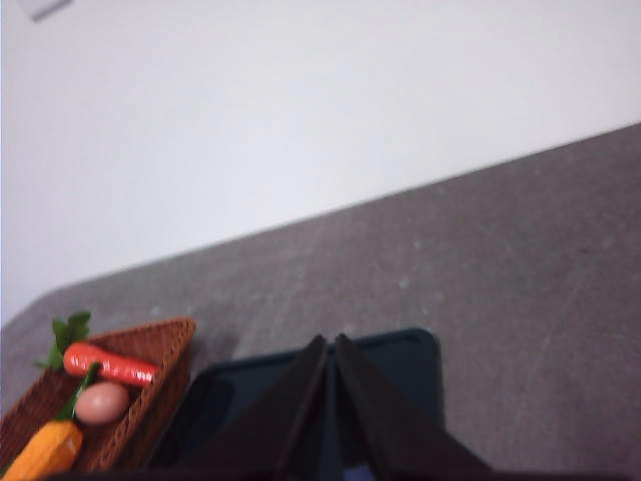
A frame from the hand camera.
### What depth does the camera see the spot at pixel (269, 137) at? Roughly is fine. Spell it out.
seventy-eight centimetres

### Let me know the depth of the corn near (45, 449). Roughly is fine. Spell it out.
forty-four centimetres

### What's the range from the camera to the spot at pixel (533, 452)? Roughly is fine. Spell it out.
thirty-one centimetres

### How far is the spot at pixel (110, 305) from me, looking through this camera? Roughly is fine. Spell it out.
eighty-three centimetres

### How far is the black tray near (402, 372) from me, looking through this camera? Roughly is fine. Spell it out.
forty-one centimetres

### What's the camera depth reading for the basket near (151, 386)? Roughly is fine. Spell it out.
forty-three centimetres

